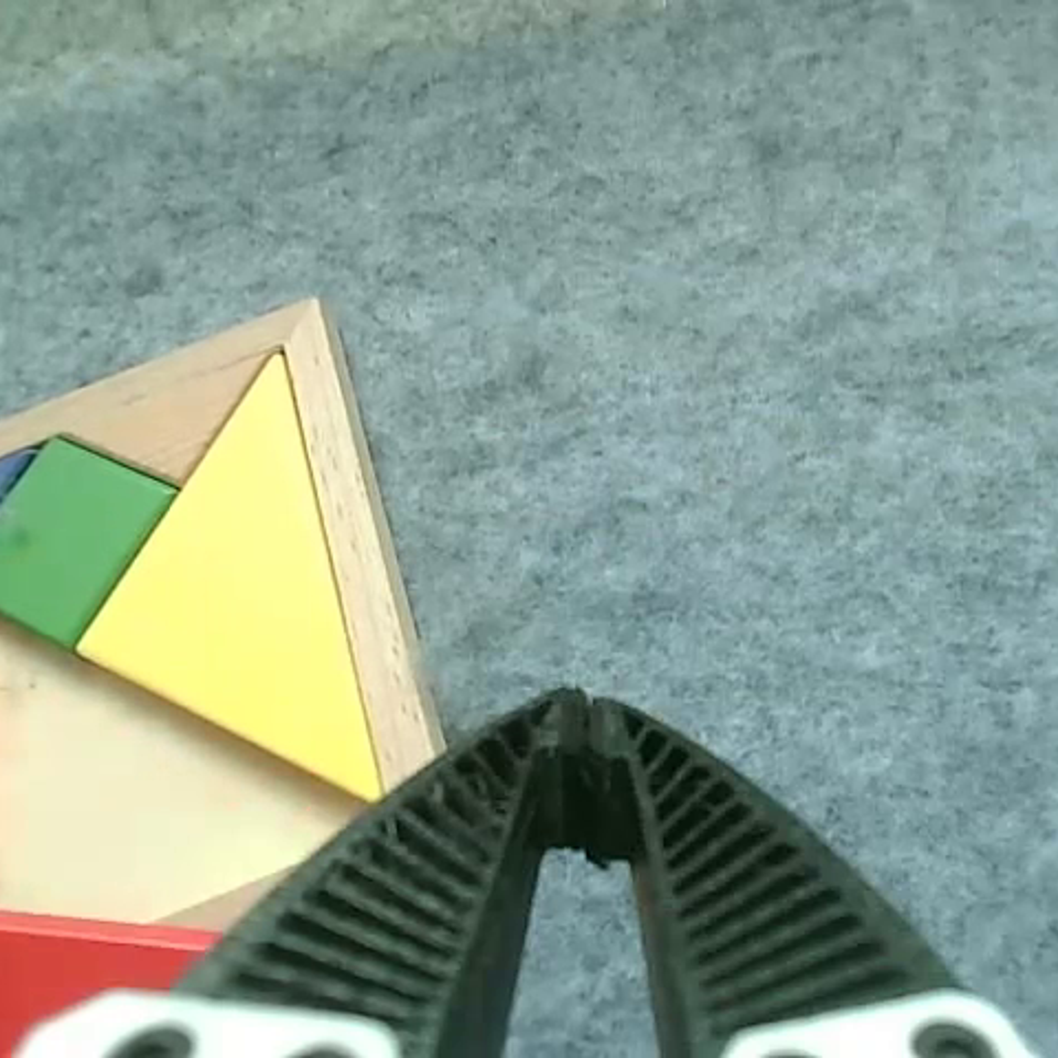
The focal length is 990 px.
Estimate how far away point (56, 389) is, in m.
0.219
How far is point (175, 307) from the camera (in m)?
0.224
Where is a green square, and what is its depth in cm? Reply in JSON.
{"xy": [62, 541], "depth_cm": 18.8}
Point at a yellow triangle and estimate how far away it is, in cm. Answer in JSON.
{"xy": [234, 583], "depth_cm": 17.9}
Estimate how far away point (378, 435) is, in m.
0.199
